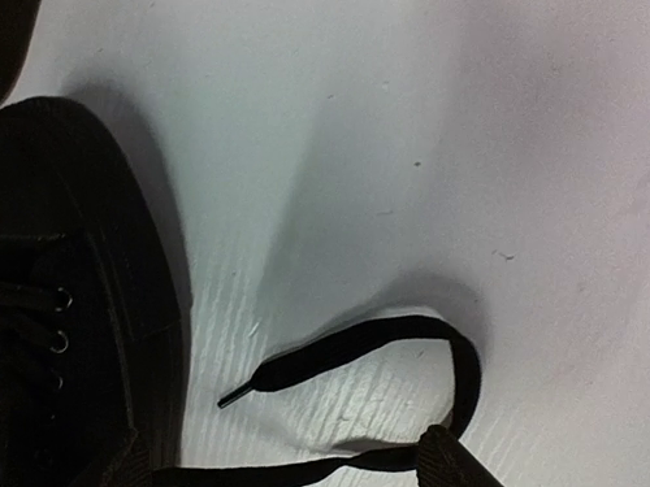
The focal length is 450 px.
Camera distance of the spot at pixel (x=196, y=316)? Roughly 16.0 centimeters.
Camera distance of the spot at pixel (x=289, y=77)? Roughly 14.4 centimeters.
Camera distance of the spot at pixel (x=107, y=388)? Roughly 13.1 centimeters.
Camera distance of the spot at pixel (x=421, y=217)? Roughly 13.9 centimeters.
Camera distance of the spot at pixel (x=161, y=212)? Roughly 16.0 centimeters.
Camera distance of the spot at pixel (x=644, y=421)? Roughly 12.6 centimeters.
